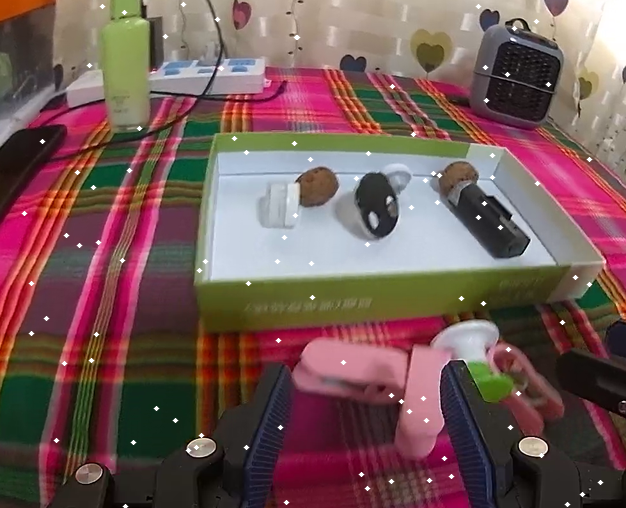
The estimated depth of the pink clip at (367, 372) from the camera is 15 centimetres.
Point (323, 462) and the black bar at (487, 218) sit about 19 centimetres from each other.
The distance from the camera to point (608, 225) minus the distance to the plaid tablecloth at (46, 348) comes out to 13 centimetres.
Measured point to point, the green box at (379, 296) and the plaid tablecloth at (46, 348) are 18 centimetres apart.
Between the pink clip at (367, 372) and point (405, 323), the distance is 5 centimetres.
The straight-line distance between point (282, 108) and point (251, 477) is 38 centimetres.
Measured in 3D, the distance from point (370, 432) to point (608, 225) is 32 centimetres.
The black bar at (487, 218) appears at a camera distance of 25 centimetres.
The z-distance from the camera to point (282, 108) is 40 centimetres.
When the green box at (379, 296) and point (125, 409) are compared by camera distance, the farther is the green box at (379, 296).
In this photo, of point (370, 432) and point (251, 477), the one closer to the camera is point (251, 477).
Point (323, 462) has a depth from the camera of 14 centimetres.
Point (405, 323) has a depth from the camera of 20 centimetres.
